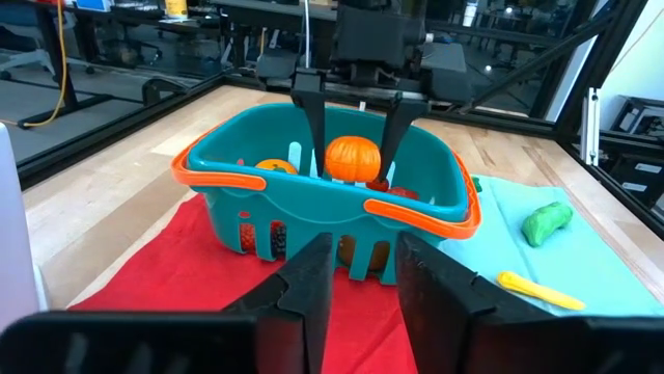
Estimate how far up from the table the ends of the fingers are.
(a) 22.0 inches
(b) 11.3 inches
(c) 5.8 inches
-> c
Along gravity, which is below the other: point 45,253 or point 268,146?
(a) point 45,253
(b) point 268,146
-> a
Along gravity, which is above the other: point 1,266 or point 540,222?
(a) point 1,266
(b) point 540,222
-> a
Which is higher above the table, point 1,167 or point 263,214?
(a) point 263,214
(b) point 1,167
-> b
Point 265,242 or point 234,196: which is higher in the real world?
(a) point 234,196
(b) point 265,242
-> a
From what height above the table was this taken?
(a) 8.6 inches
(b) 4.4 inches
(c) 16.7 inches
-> a
